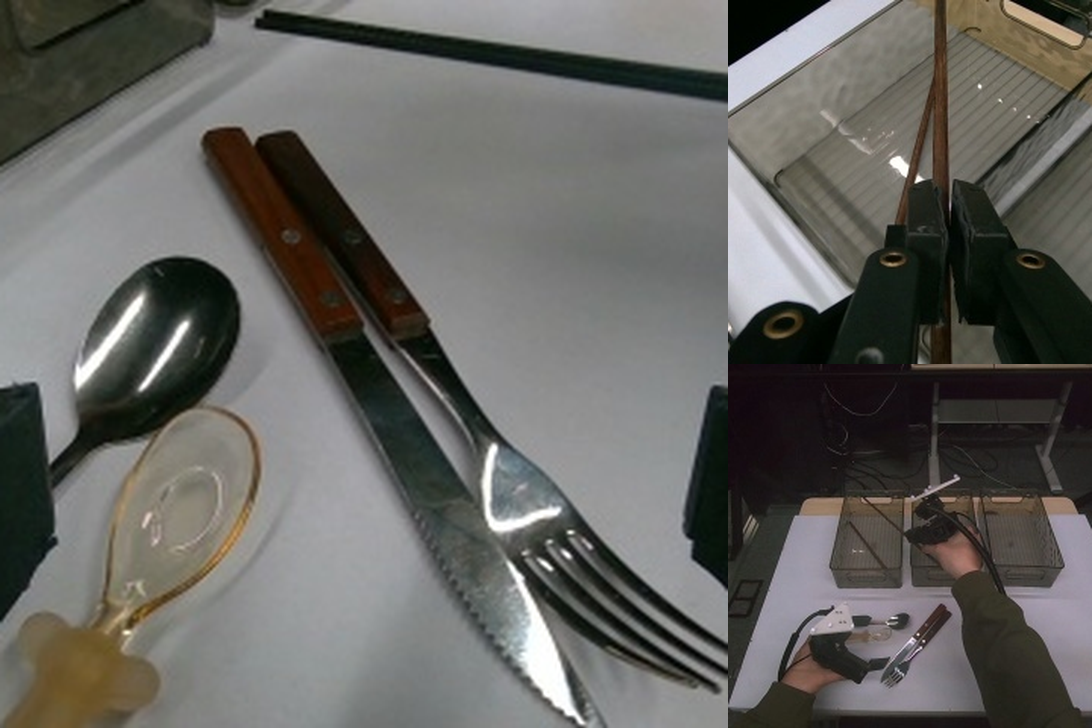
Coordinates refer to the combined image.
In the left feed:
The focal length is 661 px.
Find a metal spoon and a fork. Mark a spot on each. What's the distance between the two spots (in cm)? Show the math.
Metal spoon: at (162, 332), depth ~ 16.2 cm
Fork: at (538, 514), depth ~ 15.4 cm
Gap in the image plane ~ 10.0 cm
Depth gap = 16.2 - 15.4 = 0.8 cm
Straight-line distance = sqrt(gap in the image plane**2 + depth gap**2) = sqrt(10.0**2 + 0.8**2) = 10.0 cm
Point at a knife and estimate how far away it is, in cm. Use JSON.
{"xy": [380, 410], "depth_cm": 16.6}
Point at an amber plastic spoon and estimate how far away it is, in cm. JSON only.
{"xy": [174, 508], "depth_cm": 14.7}
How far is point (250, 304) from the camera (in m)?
0.192
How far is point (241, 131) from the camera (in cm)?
22.8
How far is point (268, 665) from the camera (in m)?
0.129
